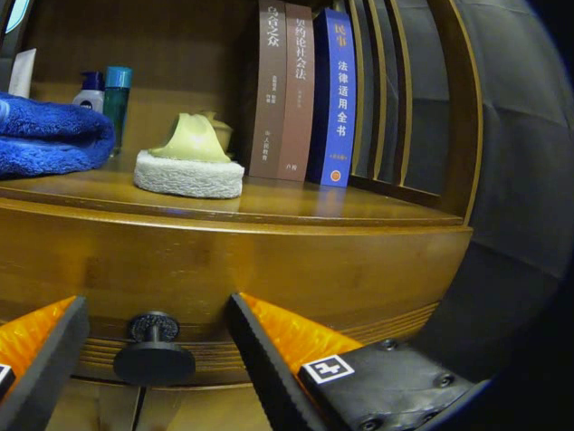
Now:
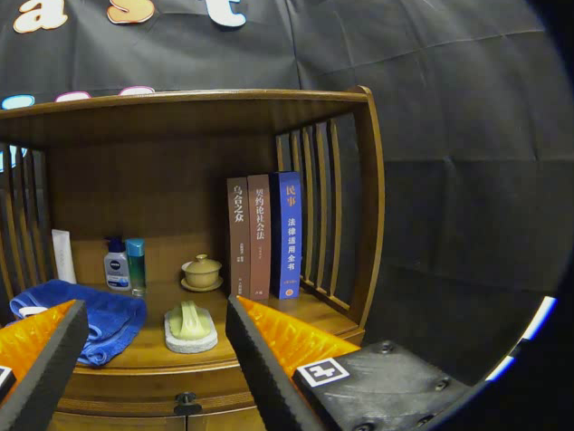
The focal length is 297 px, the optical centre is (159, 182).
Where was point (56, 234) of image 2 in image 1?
[21, 56]
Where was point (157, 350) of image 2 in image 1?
[109, 186]
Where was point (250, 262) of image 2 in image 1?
[284, 108]
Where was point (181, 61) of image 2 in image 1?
out of view
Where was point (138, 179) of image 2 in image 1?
[141, 20]
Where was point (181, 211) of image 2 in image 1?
[188, 64]
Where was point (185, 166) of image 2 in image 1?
[203, 16]
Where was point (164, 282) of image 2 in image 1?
hidden
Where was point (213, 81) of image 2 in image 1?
out of view
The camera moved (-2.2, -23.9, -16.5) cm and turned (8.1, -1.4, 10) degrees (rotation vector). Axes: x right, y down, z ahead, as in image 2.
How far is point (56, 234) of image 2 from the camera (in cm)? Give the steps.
Same point in image 1: (21, 56)
Lens distortion: too large to triangulate
Depth by eye ≈ 56.6 cm
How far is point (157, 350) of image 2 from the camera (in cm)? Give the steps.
Same point in image 1: (109, 186)
Lens distortion: too large to triangulate
Depth by eye ≈ 35.9 cm
